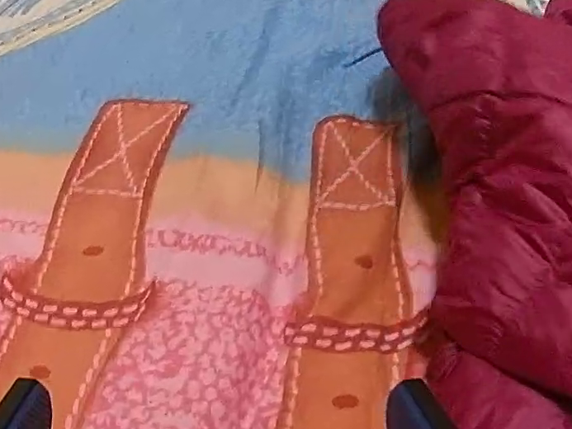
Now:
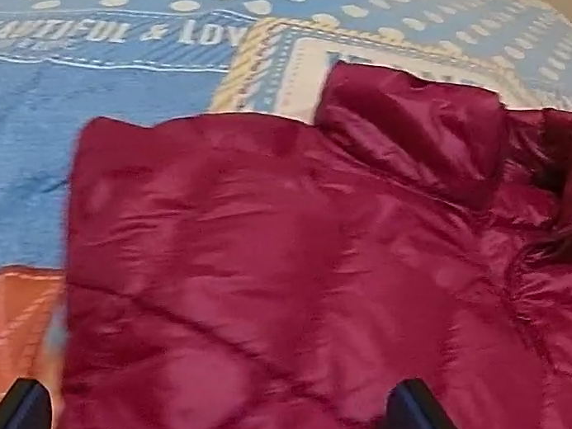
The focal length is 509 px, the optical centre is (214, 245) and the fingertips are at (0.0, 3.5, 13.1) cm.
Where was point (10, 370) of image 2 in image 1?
[376, 186]
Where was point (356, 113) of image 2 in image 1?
out of view
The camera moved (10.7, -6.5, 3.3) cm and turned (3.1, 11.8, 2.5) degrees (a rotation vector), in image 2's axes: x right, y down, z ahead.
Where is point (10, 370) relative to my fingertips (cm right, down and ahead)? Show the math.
Same point in image 1: (376, 186)
Lens distortion: too large to triangulate
Depth ≈ 19.1 cm
Right of the camera ≈ -8.3 cm
Down from the camera ≈ 5.1 cm
Offset = (right, down, depth) - fingertips = (-8.3, 5.1, 19.1) - (0.0, 3.5, 13.1) = (-8.3, 1.6, 6.0) cm
Between the fingers? no
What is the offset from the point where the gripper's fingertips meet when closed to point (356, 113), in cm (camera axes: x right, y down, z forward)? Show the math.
Same point in image 1: out of view, so can't triangulate
Depth ≈ 27.7 cm
Right of the camera ≈ 8.2 cm
Down from the camera ≈ -7.6 cm
Offset = (right, down, depth) - fingertips = (8.2, -7.6, 27.7) - (0.0, 3.5, 13.1) = (8.2, -11.1, 14.6) cm
Between the fingers? no
